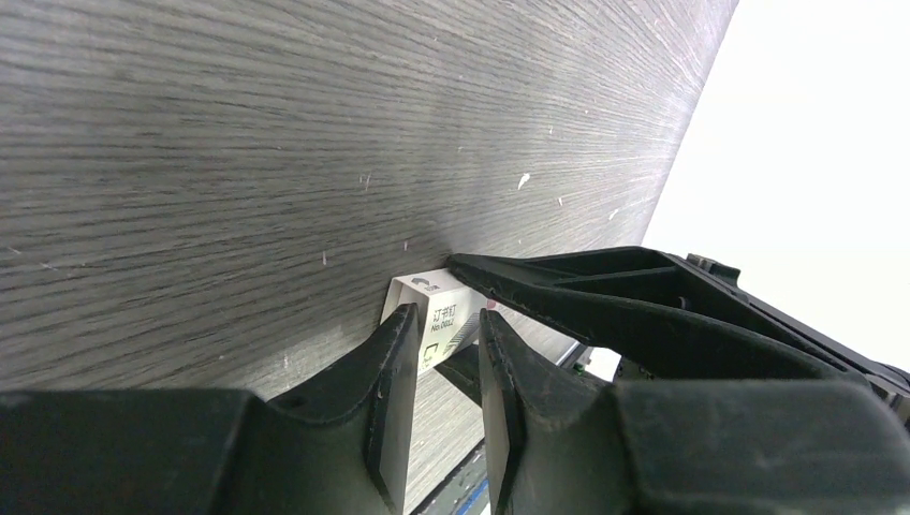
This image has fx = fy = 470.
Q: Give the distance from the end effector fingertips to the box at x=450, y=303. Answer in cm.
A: 1.0cm
